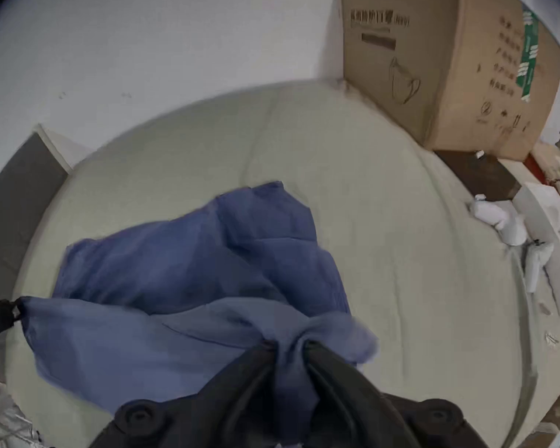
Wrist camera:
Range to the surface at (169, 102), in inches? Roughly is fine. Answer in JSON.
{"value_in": 29}
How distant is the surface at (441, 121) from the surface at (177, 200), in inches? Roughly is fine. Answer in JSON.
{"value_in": 22}
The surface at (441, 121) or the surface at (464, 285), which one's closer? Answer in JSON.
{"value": "surface at (464, 285)"}
